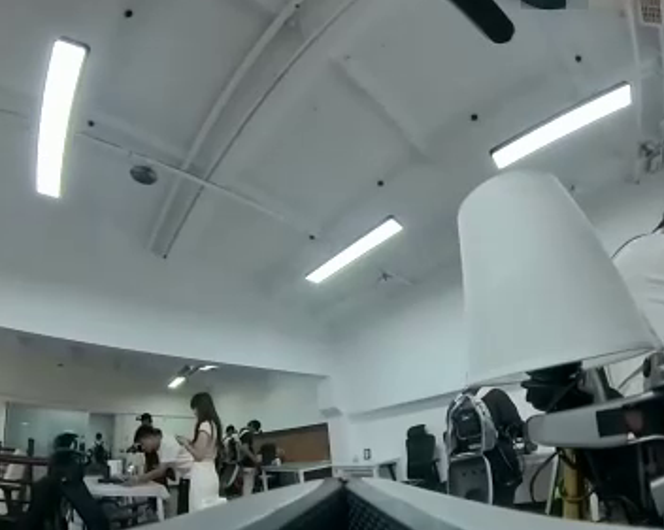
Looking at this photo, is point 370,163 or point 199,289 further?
point 199,289

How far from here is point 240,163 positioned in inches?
99.43

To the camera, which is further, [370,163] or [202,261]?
[202,261]

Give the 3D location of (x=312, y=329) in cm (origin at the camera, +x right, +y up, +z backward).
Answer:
(-32.1, -100.1, -440.9)

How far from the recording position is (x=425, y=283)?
3796 millimetres

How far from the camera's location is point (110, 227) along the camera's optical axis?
115.85 inches

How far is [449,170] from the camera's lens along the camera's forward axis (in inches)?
109.21

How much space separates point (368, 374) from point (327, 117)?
319.2 cm

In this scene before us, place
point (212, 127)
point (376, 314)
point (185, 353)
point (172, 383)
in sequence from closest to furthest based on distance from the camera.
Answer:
point (212, 127) < point (185, 353) < point (376, 314) < point (172, 383)

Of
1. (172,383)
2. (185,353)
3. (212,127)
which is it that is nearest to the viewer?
(212,127)

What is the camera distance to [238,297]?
12.428ft

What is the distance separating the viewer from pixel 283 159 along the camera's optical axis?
2.641 meters

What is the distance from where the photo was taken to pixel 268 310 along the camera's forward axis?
403.0 centimetres

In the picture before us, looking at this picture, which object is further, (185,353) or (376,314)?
(376,314)

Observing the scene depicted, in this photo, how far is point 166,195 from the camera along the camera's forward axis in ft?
9.088

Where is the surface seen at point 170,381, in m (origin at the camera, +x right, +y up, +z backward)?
(-3.495, -2.305, -5.254)

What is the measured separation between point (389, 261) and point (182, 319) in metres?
2.704

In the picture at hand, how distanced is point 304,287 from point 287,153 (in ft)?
6.751

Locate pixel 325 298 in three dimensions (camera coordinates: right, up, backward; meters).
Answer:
(-0.106, -0.523, -4.443)

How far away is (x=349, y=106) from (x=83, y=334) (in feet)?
10.461

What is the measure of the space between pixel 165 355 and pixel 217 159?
6.778ft

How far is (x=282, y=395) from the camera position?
5.450 meters

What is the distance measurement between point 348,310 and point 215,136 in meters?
3.078
